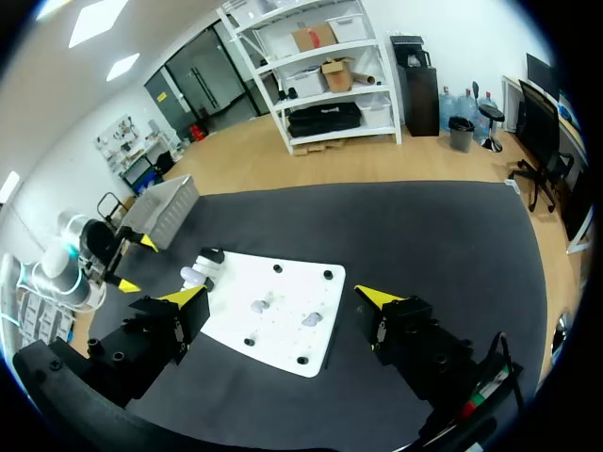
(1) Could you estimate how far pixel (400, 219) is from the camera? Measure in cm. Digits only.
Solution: 28.6
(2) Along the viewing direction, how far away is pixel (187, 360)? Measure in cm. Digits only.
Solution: 24.7
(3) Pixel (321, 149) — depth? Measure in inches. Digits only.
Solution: 75.5
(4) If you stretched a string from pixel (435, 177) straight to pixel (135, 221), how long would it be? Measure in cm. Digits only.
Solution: 184.6
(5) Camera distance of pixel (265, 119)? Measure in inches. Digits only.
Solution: 132.7
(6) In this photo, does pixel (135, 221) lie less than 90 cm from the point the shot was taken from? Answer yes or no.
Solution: Yes
